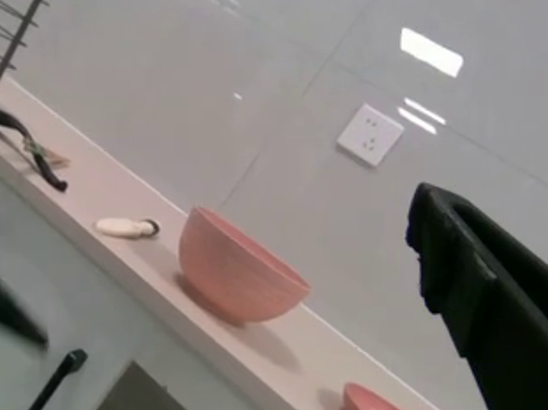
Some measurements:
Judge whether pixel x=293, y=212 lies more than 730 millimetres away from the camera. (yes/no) yes
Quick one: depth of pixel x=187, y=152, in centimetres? 115.9 centimetres
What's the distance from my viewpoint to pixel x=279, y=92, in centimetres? 112.4 centimetres
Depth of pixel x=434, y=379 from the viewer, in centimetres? 99.8 centimetres
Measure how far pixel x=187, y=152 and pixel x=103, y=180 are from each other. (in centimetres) 37.6 centimetres
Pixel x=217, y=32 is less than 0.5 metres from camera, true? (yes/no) no
